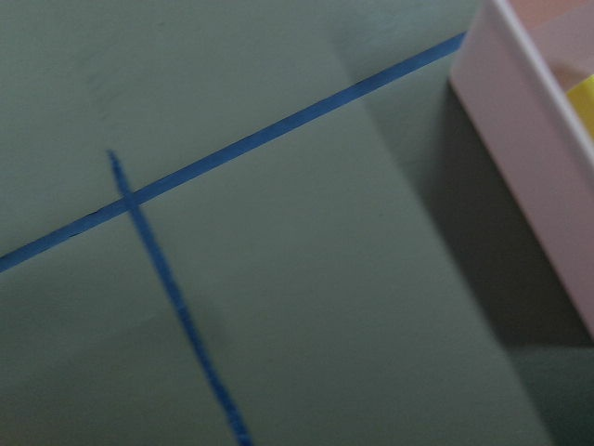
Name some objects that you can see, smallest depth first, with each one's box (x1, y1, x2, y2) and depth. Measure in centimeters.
pink plastic box: [451, 0, 594, 337]; 22.1 cm
yellow object: [566, 75, 594, 138]; 28.4 cm

